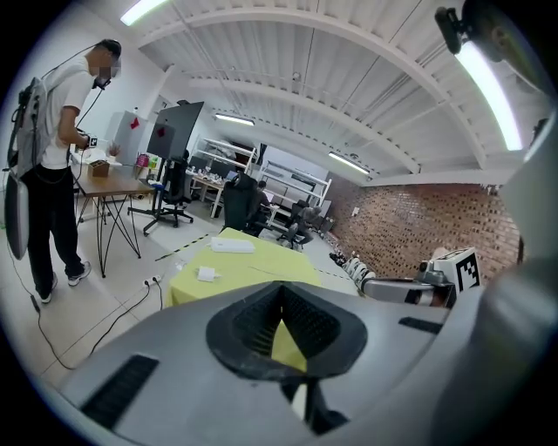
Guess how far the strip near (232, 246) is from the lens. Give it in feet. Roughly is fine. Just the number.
2

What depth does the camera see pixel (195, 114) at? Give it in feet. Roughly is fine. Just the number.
3

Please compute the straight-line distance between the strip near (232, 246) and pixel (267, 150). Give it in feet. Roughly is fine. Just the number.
21

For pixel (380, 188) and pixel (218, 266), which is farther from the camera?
pixel (380, 188)

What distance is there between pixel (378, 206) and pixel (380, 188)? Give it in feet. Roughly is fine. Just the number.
2

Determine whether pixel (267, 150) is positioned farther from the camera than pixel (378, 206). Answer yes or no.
Yes.

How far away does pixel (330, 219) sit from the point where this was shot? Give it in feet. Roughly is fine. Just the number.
17

